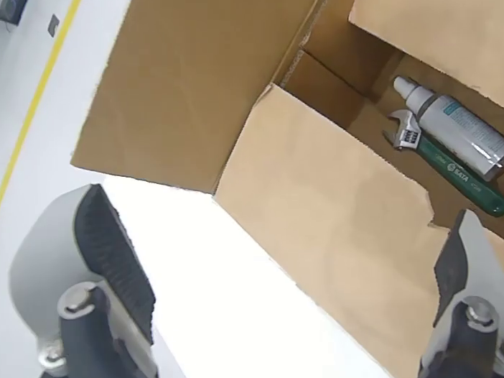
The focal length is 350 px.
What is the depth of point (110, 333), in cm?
7.6
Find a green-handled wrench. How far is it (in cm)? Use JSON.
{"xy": [409, 136], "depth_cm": 38.0}
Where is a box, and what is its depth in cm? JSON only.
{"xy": [240, 85], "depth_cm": 27.9}
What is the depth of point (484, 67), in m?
0.239
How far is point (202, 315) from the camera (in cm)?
54.5
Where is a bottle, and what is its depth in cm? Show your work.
Pixel: (469, 138)
Edge pixels: (438, 140), (464, 107)
Apparent size = sqrt((464 - 438)^2 + (140 - 107)^2) = 42 px
True size: about 4.0 cm
Depth = focal length * true size / apparent size = 350 * 4.0 / 42 = 33.3 cm
